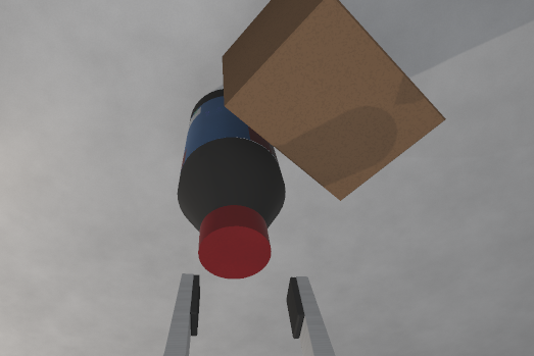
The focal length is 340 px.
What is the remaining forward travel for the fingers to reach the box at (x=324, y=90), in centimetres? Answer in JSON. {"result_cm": 5.6}
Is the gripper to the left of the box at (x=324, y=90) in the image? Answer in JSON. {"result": true}
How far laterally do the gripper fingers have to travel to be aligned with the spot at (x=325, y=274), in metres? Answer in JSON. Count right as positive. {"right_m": 0.093}
